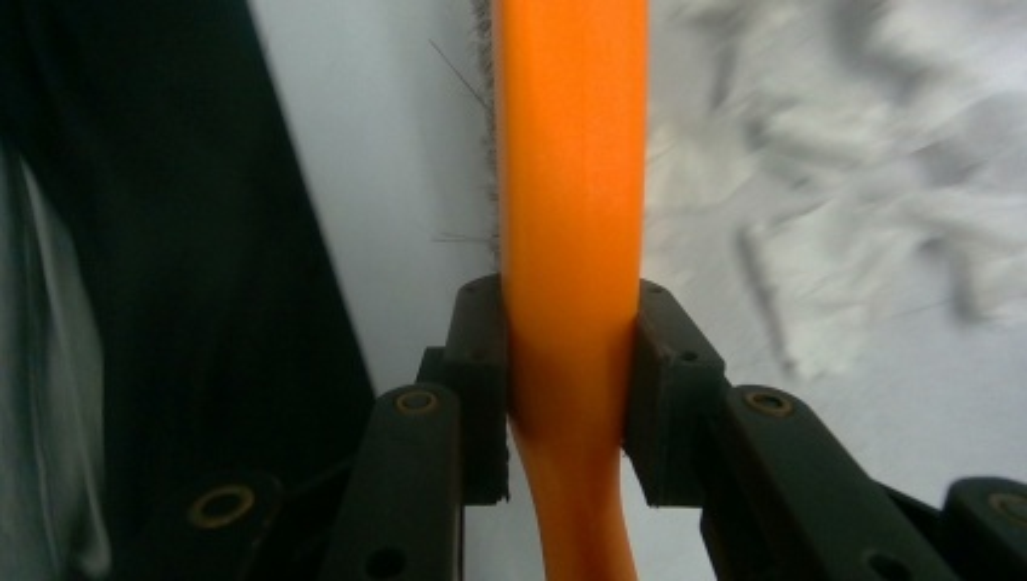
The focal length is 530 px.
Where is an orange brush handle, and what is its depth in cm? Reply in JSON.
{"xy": [567, 42], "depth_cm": 7.6}
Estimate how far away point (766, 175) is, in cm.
16.5
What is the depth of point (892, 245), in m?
0.161
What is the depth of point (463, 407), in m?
0.077
